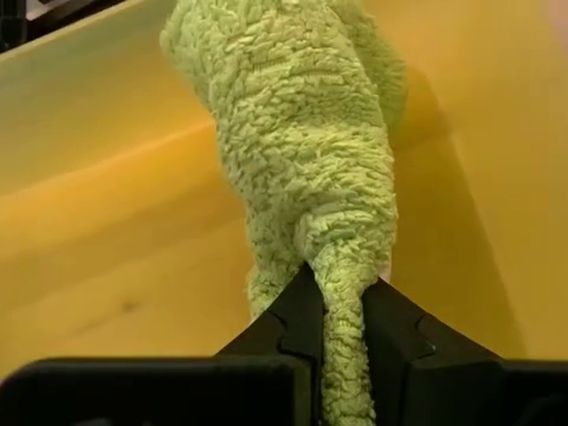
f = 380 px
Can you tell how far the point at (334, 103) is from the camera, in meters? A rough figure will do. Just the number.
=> 0.09
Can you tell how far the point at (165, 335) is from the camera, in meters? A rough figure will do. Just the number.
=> 0.16
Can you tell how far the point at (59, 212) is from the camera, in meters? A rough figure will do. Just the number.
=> 0.18
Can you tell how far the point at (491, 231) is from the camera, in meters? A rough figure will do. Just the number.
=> 0.14
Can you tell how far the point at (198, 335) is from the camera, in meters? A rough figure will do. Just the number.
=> 0.16
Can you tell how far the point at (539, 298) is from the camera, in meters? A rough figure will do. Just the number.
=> 0.13
